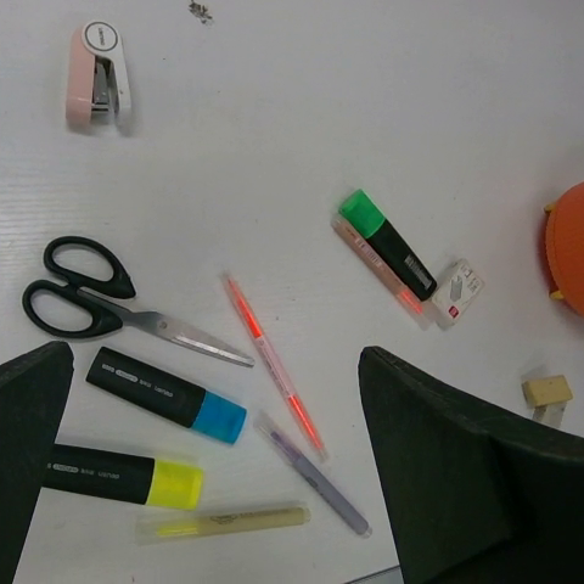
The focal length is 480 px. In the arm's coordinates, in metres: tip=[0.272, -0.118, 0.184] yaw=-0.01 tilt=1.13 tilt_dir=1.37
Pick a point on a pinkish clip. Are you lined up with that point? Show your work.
Pinkish clip: pixel (99, 76)
Going straight down, the gripper lands at: (126, 375)
Error right in the image ≈ -0.031 m
Error up in the image ≈ 0.192 m
Image right, in the arm's axes = (cos(yaw), sin(yaw)) = (cos(-0.01), sin(-0.01)) = (1.000, -0.010)
Image up, in the arm's axes = (-sin(yaw), cos(yaw)) = (0.010, 1.000)
Move = error right * image right + error up * image up = -0.031 * (1.000, -0.010) + 0.192 * (0.010, 1.000) = (-0.029, 0.192) m
New position = tip + move = (0.272, -0.118) + (-0.029, 0.192) = (0.243, 0.074) m
Distance to move = sqrt((-0.029)^2 + 0.192^2) = 0.194 m
Lined up (within 0.02 m)? 0.194 >= 0.02, so no
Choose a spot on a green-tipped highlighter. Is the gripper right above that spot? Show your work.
Green-tipped highlighter: pixel (388, 243)
Going straight down, the gripper lands at: (126, 375)
Error right in the image ≈ 0.198 m
Error up in the image ≈ 0.107 m
Image right, in the arm's axes = (cos(yaw), sin(yaw)) = (cos(-0.01), sin(-0.01)) = (1.000, -0.010)
Image up, in the arm's axes = (-sin(yaw), cos(yaw)) = (0.010, 1.000)
Move = error right * image right + error up * image up = 0.198 * (1.000, -0.010) + 0.107 * (0.010, 1.000) = (0.199, 0.105) m
New position = tip + move = (0.272, -0.118) + (0.199, 0.105) = (0.471, -0.013) m
Distance to move = sqrt(0.199^2 + 0.105^2) = 0.225 m
Lined up (within 0.02 m)? 0.225 >= 0.02, so no
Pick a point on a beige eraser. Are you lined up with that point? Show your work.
Beige eraser: pixel (548, 391)
Going straight down, the gripper lands at: (126, 375)
Error right in the image ≈ 0.360 m
Error up in the image ≈ -0.006 m
Image right, in the arm's axes = (cos(yaw), sin(yaw)) = (cos(-0.01), sin(-0.01)) = (1.000, -0.010)
Image up, in the arm's axes = (-sin(yaw), cos(yaw)) = (0.010, 1.000)
Move = error right * image right + error up * image up = 0.360 * (1.000, -0.010) + (-0.006) * (0.010, 1.000) = (0.360, -0.010) m
New position = tip + move = (0.272, -0.118) + (0.360, -0.010) = (0.632, -0.128) m
Distance to move = sqrt(0.360^2 + (-0.010)^2) = 0.360 m
Lined up (within 0.02 m)? 0.360 >= 0.02, so no
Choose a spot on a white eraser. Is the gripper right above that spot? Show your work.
White eraser: pixel (458, 292)
Going straight down, the gripper lands at: (126, 375)
Error right in the image ≈ 0.266 m
Error up in the image ≈ 0.074 m
Image right, in the arm's axes = (cos(yaw), sin(yaw)) = (cos(-0.01), sin(-0.01)) = (1.000, -0.010)
Image up, in the arm's axes = (-sin(yaw), cos(yaw)) = (0.010, 1.000)
Move = error right * image right + error up * image up = 0.266 * (1.000, -0.010) + 0.074 * (0.010, 1.000) = (0.267, 0.071) m
New position = tip + move = (0.272, -0.118) + (0.267, 0.071) = (0.539, -0.047) m
Distance to move = sqrt(0.267^2 + 0.071^2) = 0.276 m
Lined up (within 0.02 m)? 0.276 >= 0.02, so no
